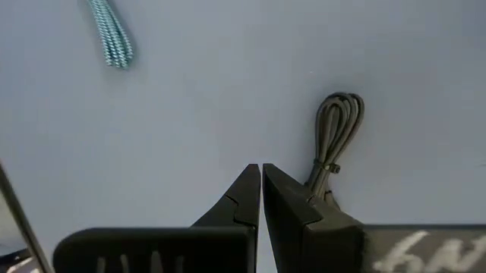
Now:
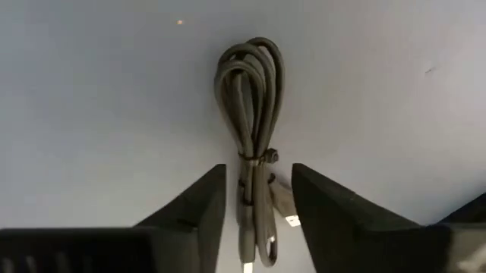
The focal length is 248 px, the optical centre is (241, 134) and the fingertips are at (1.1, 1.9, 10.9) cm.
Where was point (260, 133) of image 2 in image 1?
[334, 147]
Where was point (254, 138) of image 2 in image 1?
[329, 150]
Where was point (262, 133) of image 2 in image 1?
[335, 148]
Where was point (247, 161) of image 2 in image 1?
[319, 164]
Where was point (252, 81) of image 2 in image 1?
[341, 112]
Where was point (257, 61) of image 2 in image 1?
[348, 104]
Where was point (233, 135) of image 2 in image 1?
[318, 145]
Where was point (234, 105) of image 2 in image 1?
[324, 125]
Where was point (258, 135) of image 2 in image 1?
[332, 149]
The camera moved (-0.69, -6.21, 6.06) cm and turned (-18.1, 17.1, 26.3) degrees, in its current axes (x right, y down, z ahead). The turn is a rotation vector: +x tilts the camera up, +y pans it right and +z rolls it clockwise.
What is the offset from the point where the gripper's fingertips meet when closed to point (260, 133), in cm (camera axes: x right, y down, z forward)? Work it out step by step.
In image 1: (334, 147)
Lens distortion: small
With the camera's turn undone = (334, 147) rotated by (18.1, -17.1, -26.3) degrees = (239, 45)
Parallax in y = 45 − 133 = -88 px
Pixels from centre = 45 − 134 = -89 px
Depth = (focal length × move down − pixels from centre × move ahead) ÷ parallax = (248 × (-6.21) − (-89) × 6.06) ÷ (-88) = (-1540.08 − (-539.34)) ÷ (-88) = -1000.74 ÷ (-88) = 11.4 cm
Right of the camera = (x − centre x) × depth ÷ focal length = (260 − 241) × 11.4 ÷ 248 = 0.9 cm
Down from the camera = (y − centre y) × depth ÷ focal length = (133 − 134) × 11.4 ÷ 248 = 0.0 cm
Offset = (right, down, depth) − fingertips = (0.9, 0.0, 11.4) − (1.1, 1.9, 10.9) = (-0.2, -1.9, 0.5) cm
Between the fingers? maybe
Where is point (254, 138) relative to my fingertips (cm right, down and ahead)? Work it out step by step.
In image 1: (329, 150)
Lens distortion: small
With the camera's turn undone = (329, 150) rotated by (18.1, -17.1, -26.3) degrees = (236, 50)
Parallax in y = 50 − 138 = -88 px
Pixels from centre = 50 − 134 = -84 px
Depth = (focal length × move down − pixels from centre × move ahead) ÷ parallax = (248 × (-6.21) − (-84) × 6.06) ÷ (-88) = (-1540.08 − (-509.04)) ÷ (-88) = -1031.04 ÷ (-88) = 11.7 cm
Right of the camera = (x − centre x) × depth ÷ focal length = (254 − 241) × 11.7 ÷ 248 = 0.6 cm
Down from the camera = (y − centre y) × depth ÷ focal length = (138 − 134) × 11.7 ÷ 248 = 0.2 cm
Offset = (right, down, depth) − fingertips = (0.6, 0.2, 11.7) − (1.1, 1.9, 10.9) = (-0.5, -1.7, 0.8) cm
Between the fingers? maybe
